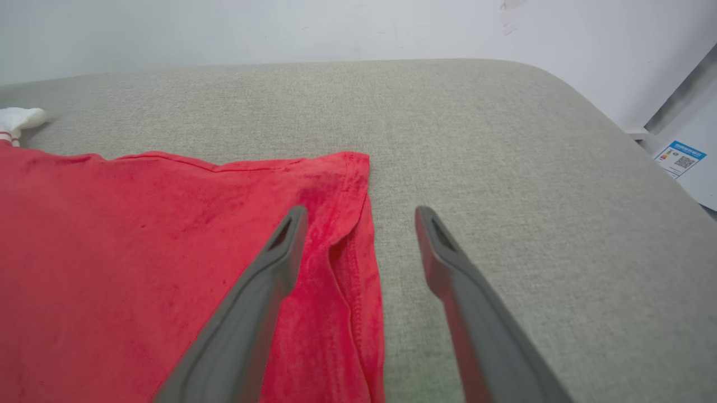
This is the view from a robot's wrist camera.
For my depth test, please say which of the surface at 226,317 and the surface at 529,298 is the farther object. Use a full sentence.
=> Checking the surface at 226,317 against the surface at 529,298, the farther from the camera turns out to be the surface at 529,298.
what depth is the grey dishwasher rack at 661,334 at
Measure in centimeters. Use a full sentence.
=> I'd need a view that shows the grey dishwasher rack, and this one doesn't.
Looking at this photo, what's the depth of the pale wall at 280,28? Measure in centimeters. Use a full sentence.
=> The pale wall at 280,28 has a depth from the camera of 46.7 cm.
